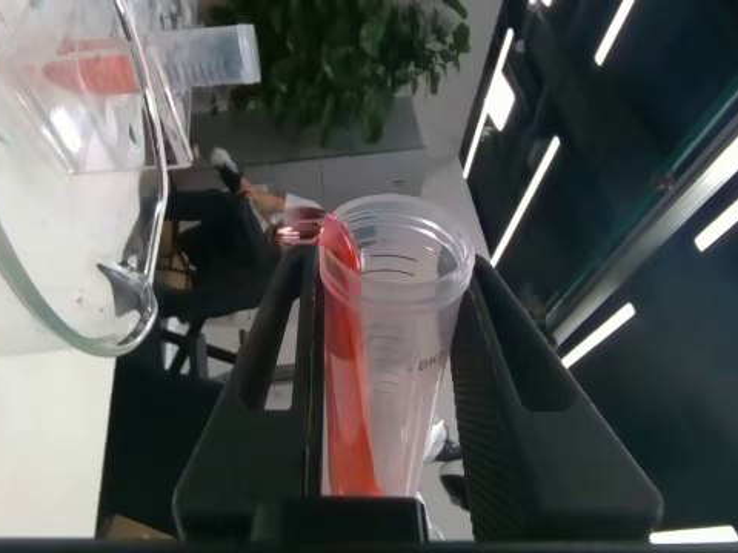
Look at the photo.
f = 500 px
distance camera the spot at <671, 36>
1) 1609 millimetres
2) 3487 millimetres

2) 3487 millimetres

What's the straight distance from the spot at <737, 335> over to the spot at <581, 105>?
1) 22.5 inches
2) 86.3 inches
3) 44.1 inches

2) 86.3 inches

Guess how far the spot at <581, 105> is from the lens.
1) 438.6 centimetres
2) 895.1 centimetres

1) 438.6 centimetres

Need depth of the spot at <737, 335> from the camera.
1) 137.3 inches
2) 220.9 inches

1) 137.3 inches

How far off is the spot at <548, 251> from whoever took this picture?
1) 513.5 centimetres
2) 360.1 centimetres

1) 513.5 centimetres

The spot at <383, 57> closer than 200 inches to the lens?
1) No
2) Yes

2) Yes

